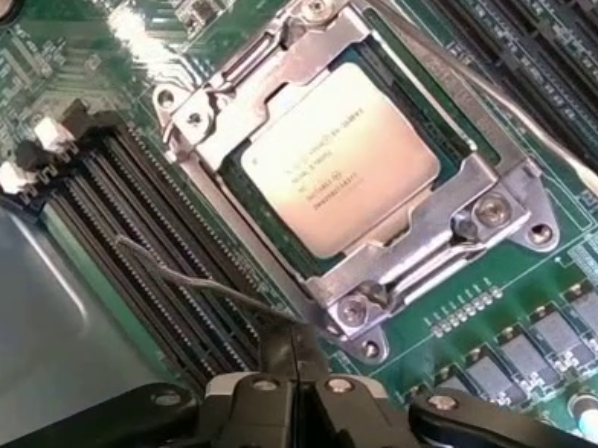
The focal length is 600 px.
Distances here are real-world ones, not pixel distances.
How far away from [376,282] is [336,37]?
6.6cm

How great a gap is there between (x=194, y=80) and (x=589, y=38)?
0.103 metres

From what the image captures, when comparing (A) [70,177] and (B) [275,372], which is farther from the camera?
(A) [70,177]

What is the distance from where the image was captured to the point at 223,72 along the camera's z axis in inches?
6.51

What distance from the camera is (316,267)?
0.172m

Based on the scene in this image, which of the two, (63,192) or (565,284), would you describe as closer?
(565,284)

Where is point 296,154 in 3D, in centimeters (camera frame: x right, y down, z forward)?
(-0.1, -1.9, 16.3)

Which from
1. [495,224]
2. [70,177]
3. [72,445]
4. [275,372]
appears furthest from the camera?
[70,177]

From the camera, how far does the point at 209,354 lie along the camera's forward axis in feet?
0.611

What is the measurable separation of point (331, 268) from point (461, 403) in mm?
66

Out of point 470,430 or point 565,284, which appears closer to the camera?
point 470,430

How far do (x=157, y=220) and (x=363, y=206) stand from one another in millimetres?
63

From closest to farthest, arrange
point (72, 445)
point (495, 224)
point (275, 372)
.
point (72, 445), point (275, 372), point (495, 224)

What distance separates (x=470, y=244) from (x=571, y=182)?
2.9cm

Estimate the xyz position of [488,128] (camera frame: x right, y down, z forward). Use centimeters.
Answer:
(4.8, -2.4, 15.5)

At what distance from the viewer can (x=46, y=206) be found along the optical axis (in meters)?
0.189

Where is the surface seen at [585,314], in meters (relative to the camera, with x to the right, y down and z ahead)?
(0.069, 0.022, 0.155)

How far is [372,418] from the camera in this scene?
0.103m

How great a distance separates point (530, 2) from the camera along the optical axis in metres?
0.148

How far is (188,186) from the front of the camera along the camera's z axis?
18.0cm

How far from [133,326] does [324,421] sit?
0.107 metres

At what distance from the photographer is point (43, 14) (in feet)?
0.588

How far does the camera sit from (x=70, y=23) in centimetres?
17.8
